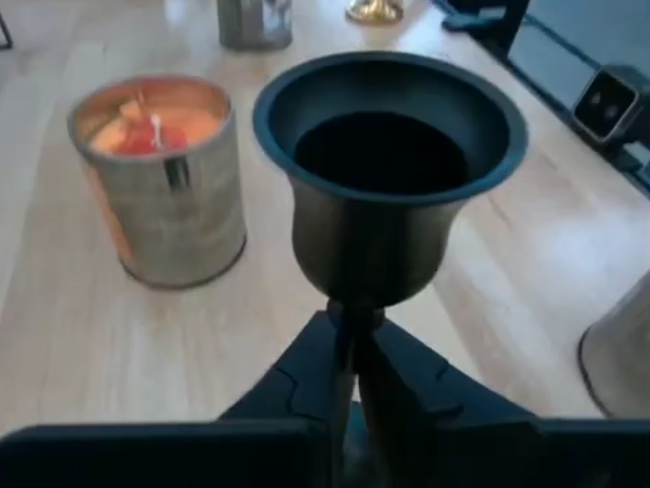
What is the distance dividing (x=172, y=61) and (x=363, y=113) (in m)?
0.39

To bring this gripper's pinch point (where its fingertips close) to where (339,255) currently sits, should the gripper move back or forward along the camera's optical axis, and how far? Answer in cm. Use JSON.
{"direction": "back", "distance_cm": 3.5}

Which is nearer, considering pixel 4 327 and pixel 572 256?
pixel 4 327

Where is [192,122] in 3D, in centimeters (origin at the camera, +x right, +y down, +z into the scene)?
(-6.7, -6.1, 21.8)

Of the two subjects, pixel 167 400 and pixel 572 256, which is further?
pixel 572 256

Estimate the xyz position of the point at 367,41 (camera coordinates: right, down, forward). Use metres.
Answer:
(0.045, -0.216, 0.472)

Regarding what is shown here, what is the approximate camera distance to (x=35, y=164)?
11.89 inches

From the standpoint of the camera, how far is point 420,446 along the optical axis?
0.06 meters

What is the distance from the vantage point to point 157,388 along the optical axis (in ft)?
0.67

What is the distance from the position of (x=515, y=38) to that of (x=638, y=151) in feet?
1.68

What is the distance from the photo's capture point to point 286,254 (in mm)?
265

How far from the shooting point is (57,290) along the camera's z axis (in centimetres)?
23.4

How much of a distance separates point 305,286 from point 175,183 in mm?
95

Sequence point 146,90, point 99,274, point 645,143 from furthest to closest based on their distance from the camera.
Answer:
point 645,143 → point 99,274 → point 146,90

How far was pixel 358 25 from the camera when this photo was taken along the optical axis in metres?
0.50

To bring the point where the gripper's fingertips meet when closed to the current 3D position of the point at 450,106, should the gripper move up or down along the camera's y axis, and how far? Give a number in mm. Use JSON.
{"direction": "up", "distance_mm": 45}

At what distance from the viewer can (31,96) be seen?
0.36m

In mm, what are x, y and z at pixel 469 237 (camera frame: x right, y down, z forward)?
(91, -4, 285)

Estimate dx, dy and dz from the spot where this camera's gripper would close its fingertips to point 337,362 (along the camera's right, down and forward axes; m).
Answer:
(-0.002, 0.001, -0.032)

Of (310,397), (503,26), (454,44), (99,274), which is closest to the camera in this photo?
(310,397)

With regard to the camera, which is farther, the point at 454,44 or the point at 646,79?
the point at 454,44

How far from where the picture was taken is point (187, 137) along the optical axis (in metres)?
0.21

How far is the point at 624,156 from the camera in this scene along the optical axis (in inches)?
13.71

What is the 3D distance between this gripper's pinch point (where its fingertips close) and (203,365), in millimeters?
128

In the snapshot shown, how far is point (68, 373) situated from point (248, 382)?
0.09 metres

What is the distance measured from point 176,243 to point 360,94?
159 mm

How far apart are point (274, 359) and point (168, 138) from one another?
0.12m
